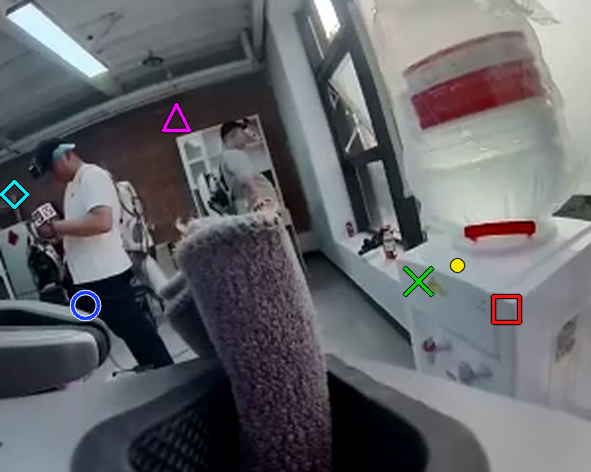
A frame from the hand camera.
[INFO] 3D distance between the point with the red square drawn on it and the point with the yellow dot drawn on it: 0.4 feet.
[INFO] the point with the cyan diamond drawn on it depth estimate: 11.3 feet.
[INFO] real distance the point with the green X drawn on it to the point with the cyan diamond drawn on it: 17.6 feet.
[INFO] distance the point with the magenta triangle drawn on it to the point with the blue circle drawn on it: 8.9 feet.
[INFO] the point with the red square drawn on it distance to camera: 1.1 feet.
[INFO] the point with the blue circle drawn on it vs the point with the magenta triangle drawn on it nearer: The point with the blue circle drawn on it.
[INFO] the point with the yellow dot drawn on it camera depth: 1.5 feet.
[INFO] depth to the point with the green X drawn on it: 1.8 feet.
